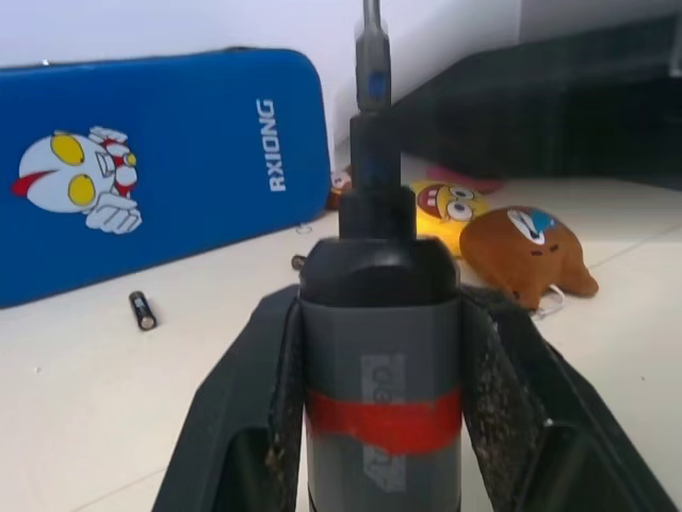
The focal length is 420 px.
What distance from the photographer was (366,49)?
0.081m

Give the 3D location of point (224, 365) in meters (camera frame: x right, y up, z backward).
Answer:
(-0.019, -0.018, -0.070)

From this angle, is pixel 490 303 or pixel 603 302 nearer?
pixel 490 303

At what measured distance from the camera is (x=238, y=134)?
1.384 feet

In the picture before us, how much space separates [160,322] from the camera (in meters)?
0.334

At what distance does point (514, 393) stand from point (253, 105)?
1.351ft

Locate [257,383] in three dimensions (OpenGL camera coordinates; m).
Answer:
(-0.013, -0.020, -0.066)

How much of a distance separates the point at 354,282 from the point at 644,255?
1.356 feet

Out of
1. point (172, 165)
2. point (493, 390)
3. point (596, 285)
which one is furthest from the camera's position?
point (172, 165)

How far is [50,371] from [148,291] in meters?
0.107

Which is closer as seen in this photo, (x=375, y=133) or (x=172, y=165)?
(x=375, y=133)

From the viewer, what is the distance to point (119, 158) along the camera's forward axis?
37.2cm

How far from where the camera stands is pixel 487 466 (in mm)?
73

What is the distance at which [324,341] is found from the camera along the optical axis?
82 millimetres

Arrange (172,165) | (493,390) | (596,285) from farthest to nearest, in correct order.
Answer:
1. (172,165)
2. (596,285)
3. (493,390)

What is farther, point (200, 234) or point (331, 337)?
point (200, 234)

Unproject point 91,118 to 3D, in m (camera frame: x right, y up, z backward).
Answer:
(-0.209, 0.116, -0.352)

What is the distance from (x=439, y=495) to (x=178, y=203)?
385 mm

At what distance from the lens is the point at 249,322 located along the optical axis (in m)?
0.081

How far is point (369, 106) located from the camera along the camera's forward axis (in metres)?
0.084

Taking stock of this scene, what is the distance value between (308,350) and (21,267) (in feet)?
1.236

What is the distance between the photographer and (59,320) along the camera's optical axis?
0.343 metres
